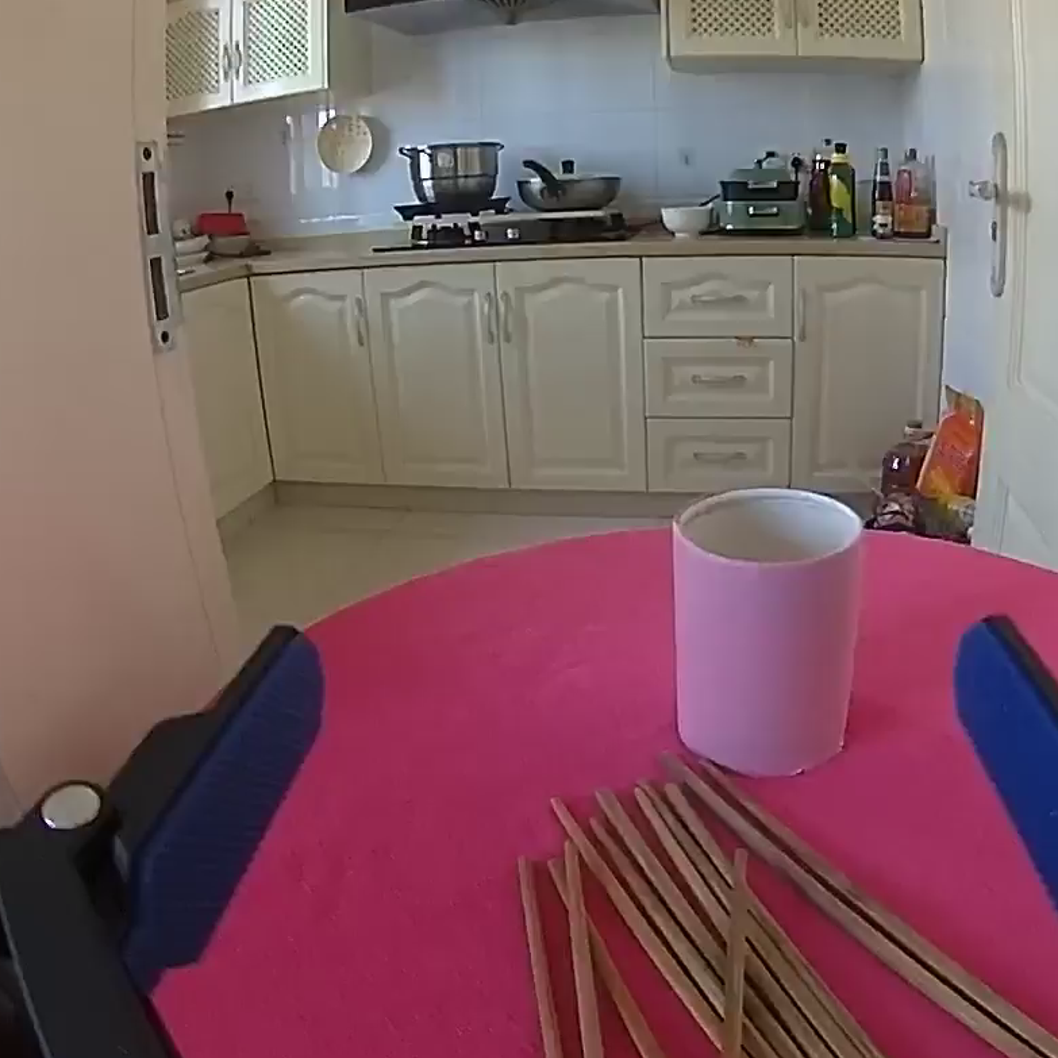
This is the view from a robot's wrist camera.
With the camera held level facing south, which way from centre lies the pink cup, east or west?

west

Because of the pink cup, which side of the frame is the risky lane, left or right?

right

